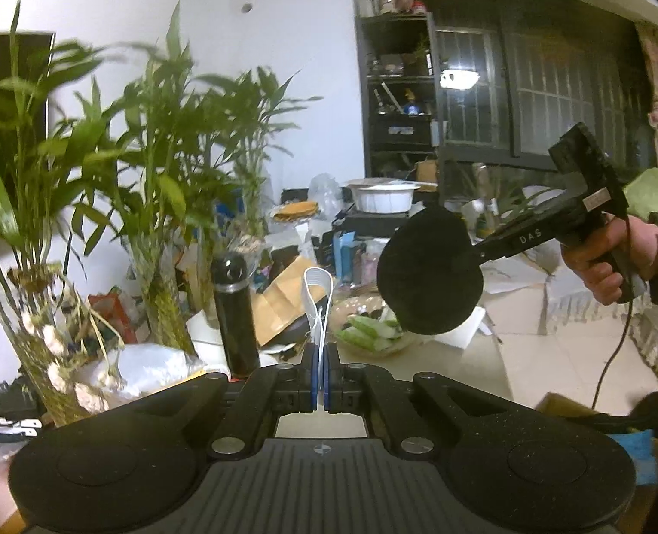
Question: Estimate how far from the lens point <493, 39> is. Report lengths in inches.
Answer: 65.3 inches

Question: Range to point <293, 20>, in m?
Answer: 1.300 meters

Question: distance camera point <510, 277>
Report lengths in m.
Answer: 1.358 meters

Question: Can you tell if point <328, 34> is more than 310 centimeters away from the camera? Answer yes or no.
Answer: no

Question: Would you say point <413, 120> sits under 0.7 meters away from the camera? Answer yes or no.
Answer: no

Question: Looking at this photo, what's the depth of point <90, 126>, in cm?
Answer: 28.4 centimeters

